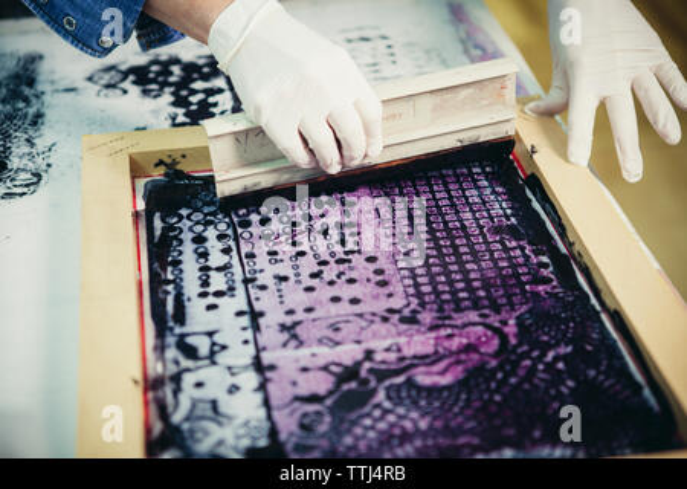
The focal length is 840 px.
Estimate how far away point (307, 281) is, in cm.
67.1
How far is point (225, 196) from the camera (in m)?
0.716
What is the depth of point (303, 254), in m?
0.689
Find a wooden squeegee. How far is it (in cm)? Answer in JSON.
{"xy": [402, 126], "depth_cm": 73.3}
